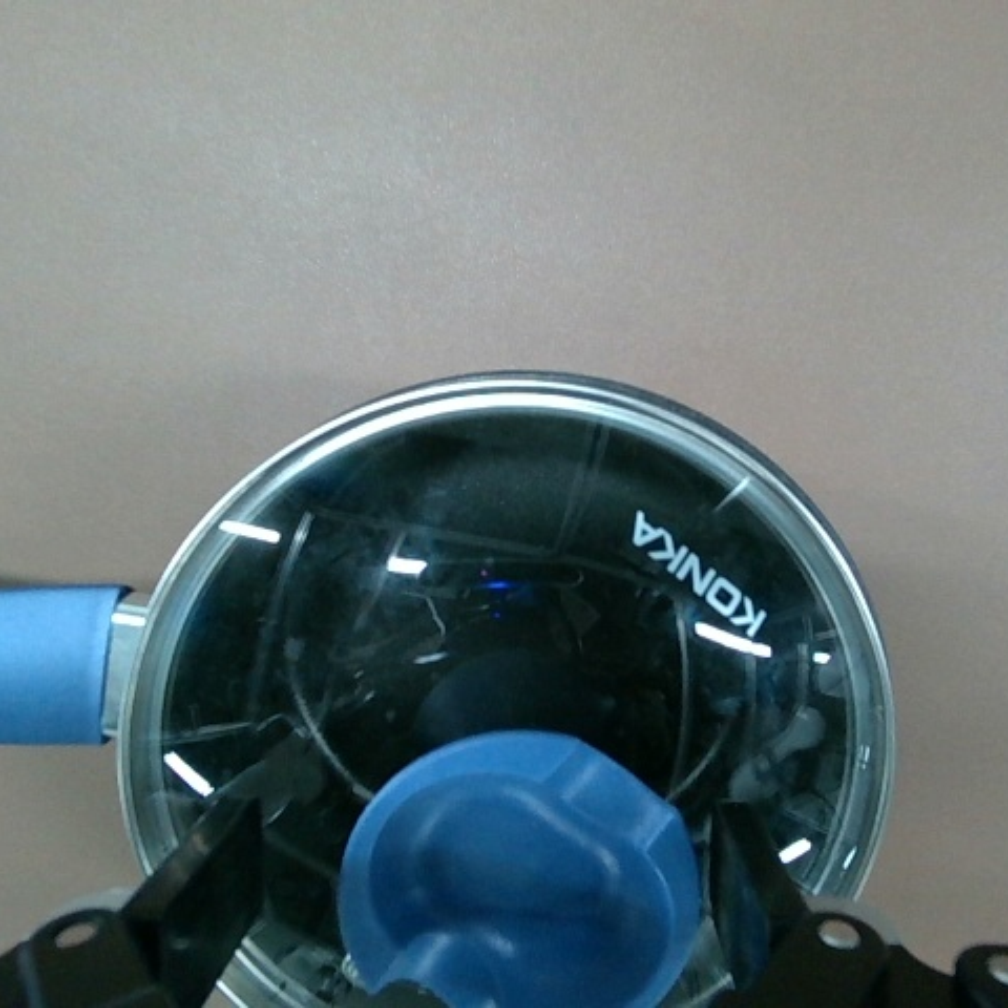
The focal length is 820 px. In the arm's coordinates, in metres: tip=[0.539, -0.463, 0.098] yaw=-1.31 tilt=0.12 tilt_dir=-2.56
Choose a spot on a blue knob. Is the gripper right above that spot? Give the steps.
Blue knob: at (519, 864)
Where the gripper would land: (488, 820)
Gap right in the picture ≈ 0.006 m
Gap up in the picture ≈ 0.011 m (measured in the arm's xy plane; from this camera angle, the point appears below the landing spot)
Picture right, in the arm's axes = (cos(yaw), sin(yaw)) = (cos(-1.31), sin(-1.31)) = (0.258, -0.966)
Picture up, in the arm's axes = (-sin(yaw), cos(yaw)) = (0.966, 0.258)
Move = gap right × picture right + gap up × picture up = 0.006 × (0.258, -0.966) + 0.011 × (0.966, 0.258) = (0.012, -0.003) m
Goal = tip + move = (0.539, -0.463) + (0.012, -0.003) = (0.551, -0.466) m
Length of the move = √(0.012² + (-0.003)²) = 0.012 m
Lined up (within 0.02 m)? 0.012 < 0.02, so yes
